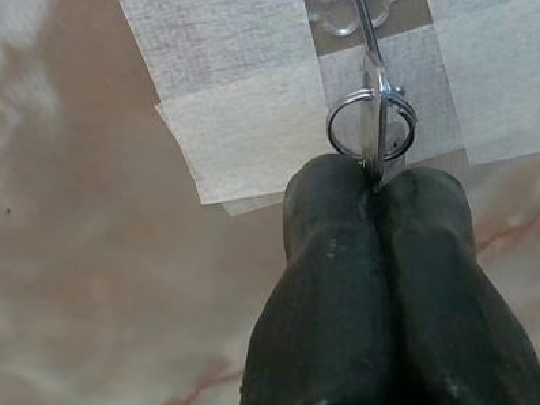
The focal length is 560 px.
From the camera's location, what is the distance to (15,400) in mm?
166

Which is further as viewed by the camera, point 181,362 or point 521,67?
point 181,362

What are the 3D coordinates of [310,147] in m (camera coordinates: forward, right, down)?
(0.122, 0.009, -0.012)

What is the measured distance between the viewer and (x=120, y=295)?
0.15 m

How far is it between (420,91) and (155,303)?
8.7 centimetres

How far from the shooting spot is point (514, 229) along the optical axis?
14.7 cm

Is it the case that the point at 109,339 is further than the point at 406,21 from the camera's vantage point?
Yes

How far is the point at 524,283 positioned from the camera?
0.531 feet

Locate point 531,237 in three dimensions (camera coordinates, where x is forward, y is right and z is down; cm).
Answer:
(15.0, 7.4, 1.0)

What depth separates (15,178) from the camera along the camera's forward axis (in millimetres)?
123

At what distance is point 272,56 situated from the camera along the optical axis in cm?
10.9

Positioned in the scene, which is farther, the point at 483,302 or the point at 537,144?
the point at 537,144

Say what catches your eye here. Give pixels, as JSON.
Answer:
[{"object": "small silver key ring", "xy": [369, 125]}, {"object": "clear taped hook", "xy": [359, 4]}]

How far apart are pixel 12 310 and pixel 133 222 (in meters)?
0.04

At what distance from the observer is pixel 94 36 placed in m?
0.10

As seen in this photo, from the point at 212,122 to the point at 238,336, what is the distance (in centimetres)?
7.1

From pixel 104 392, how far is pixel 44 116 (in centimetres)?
9.1

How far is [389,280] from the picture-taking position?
0.229ft
